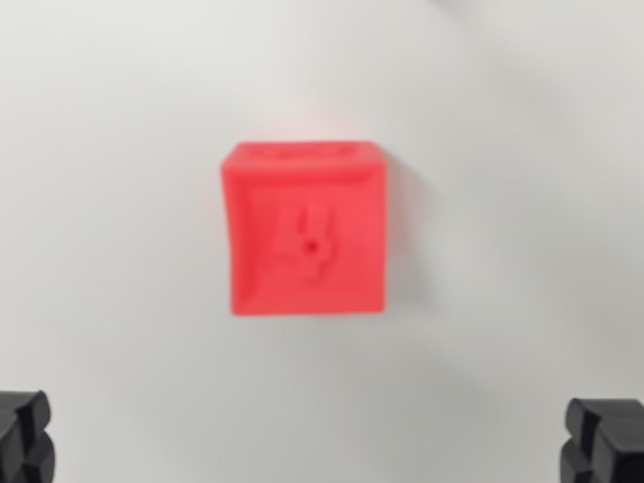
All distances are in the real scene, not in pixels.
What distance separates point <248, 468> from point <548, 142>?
~19.4 centimetres
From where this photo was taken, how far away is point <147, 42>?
~24.5 centimetres
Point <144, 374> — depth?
~28.5 centimetres
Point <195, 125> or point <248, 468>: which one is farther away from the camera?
Point <248, 468>
